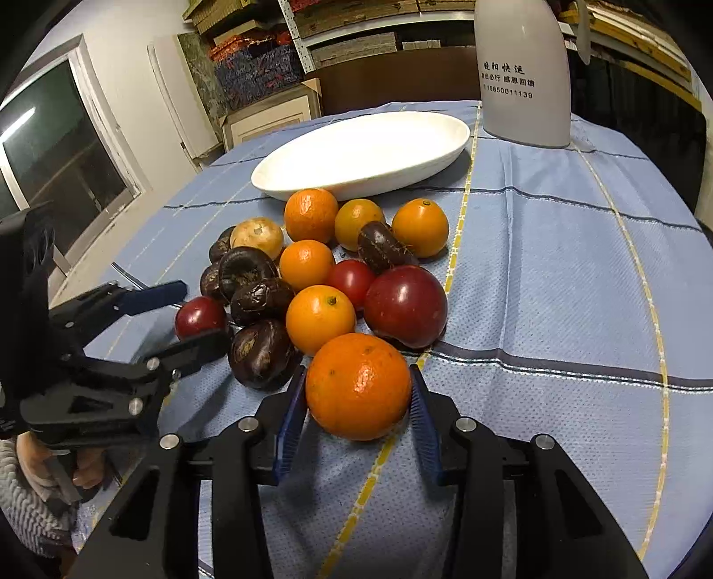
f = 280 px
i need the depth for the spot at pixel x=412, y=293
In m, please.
About 0.118 meters.
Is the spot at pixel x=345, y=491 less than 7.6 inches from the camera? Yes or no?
Yes.
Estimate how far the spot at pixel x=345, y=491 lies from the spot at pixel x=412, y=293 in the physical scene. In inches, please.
About 3.7 inches.
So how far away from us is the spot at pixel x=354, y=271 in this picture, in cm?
About 15.1 centimeters.
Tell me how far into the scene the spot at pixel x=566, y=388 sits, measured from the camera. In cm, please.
About 10.0 centimeters.
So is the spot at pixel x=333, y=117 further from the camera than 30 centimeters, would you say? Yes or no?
Yes.
